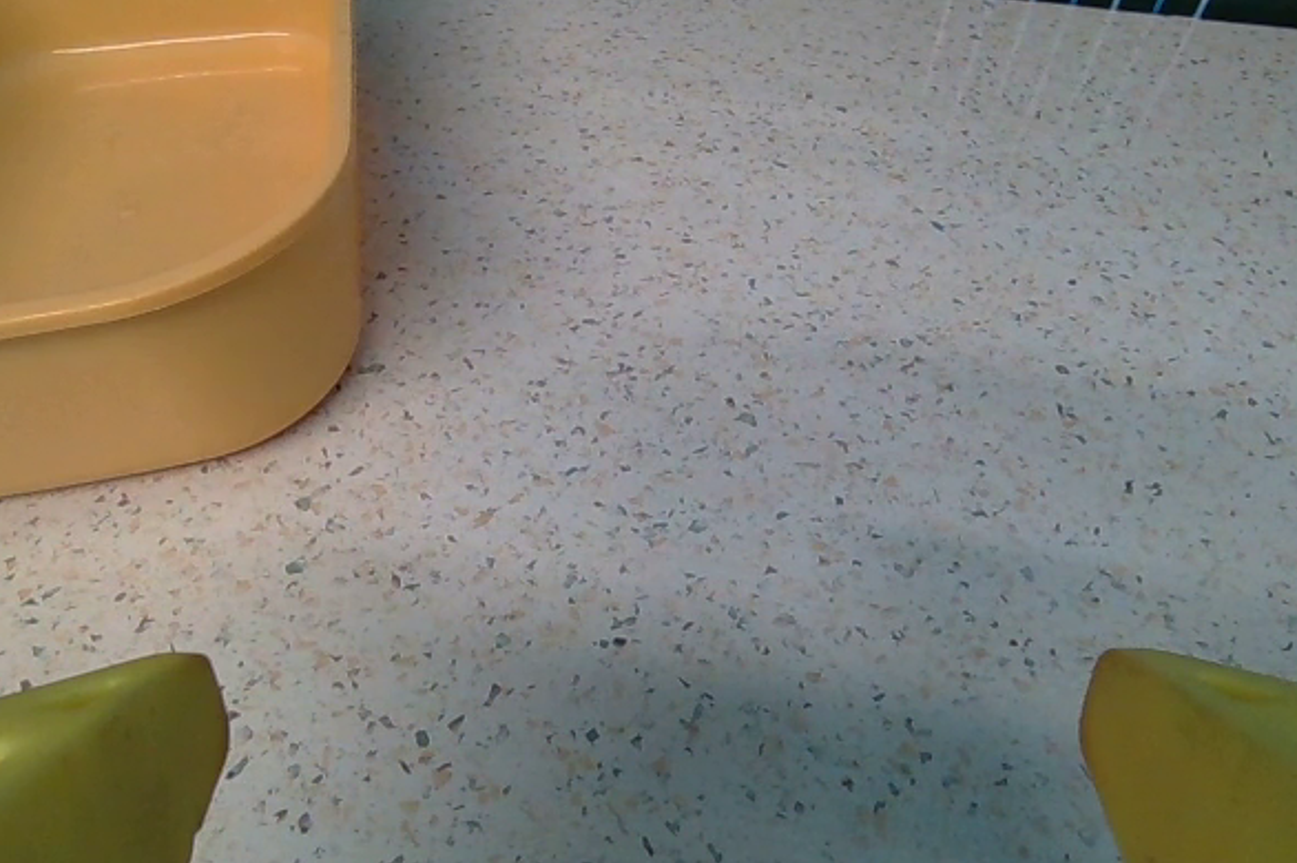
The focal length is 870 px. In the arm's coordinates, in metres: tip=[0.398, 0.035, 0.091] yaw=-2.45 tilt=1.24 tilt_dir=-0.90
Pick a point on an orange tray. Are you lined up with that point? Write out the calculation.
Orange tray: pixel (127, 368)
Where the gripper would land if lowered vertically: below the image
Gap right in the image: about -0.098 m
Gap up in the image: about 0.077 m
Image right, in the arm's axes = (cos(yaw), sin(yaw)) = (cos(-2.45), sin(-2.45)) = (-0.770, -0.638)
Image up, in the arm's axes = (-sin(yaw), cos(yaw)) = (0.638, -0.770)
Move = gap right * image right + gap up * image up = -0.098 * (-0.770, -0.638) + 0.077 * (0.638, -0.770) = (0.125, 0.003) m
Target = tip + move = (0.398, 0.035) + (0.125, 0.003) = (0.523, 0.038) m
Distance to move = sqrt(0.125^2 + 0.003^2) = 0.125 m
Lined up (within 0.02 m)? 0.125 >= 0.02, so no
